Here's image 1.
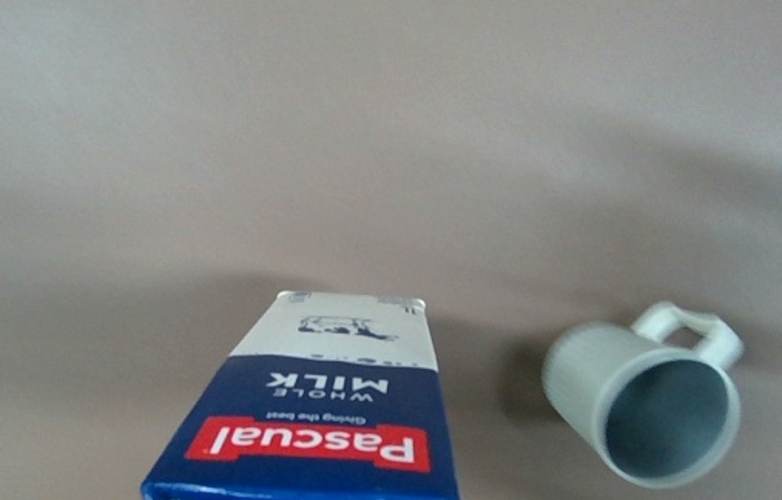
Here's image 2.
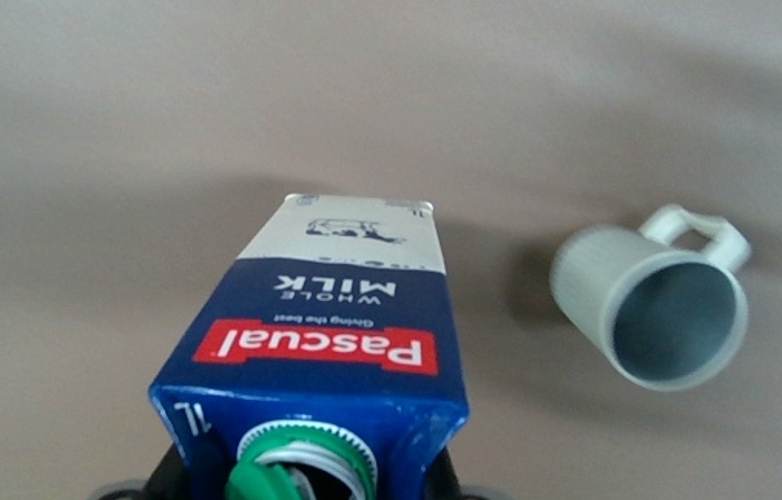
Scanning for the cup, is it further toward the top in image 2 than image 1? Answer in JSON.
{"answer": "yes"}
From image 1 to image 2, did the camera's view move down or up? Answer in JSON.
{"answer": "down"}
